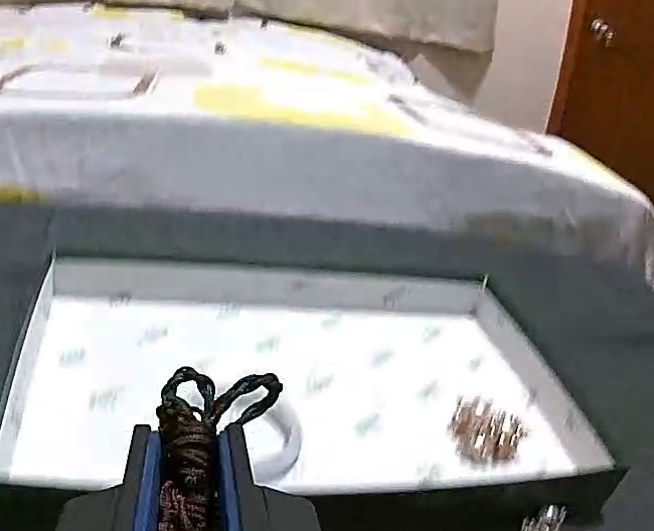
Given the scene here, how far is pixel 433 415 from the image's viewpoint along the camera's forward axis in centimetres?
36.5

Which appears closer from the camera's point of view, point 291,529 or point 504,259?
point 291,529

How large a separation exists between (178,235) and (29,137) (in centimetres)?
20.4

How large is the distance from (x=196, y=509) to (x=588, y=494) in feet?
0.885

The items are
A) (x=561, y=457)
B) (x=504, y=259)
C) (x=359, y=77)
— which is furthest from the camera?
(x=359, y=77)

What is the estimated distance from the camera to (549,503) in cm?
29.6

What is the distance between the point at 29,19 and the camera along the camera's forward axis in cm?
140.2

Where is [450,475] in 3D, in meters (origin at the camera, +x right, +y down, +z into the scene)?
(0.071, 0.112, 0.322)

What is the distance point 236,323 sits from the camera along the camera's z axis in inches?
16.28

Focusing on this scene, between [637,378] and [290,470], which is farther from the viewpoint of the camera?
[637,378]

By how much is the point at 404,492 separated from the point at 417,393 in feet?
0.416

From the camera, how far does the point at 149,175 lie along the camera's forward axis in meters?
0.621

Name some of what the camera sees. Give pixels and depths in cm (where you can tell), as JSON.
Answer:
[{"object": "dark braided cord ornament", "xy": [186, 484]}, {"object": "white-lined jewelry tray", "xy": [441, 357], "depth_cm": 42.5}]

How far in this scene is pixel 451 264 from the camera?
615 mm

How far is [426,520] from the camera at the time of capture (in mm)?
275

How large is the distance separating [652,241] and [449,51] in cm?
148.8

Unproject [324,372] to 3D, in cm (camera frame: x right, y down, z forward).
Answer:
(-0.1, 6.6, 38.2)

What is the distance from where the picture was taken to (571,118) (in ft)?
7.576
